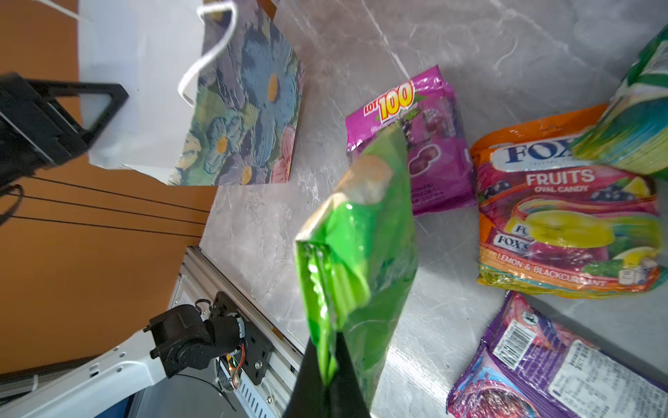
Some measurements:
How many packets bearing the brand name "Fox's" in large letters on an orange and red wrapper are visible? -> There is one such packet visible.
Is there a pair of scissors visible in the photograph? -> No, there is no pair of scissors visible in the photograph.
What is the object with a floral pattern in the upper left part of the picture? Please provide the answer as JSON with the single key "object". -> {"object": "paper gift bag"}
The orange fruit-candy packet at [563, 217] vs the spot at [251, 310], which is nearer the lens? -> the orange fruit-candy packet at [563, 217]
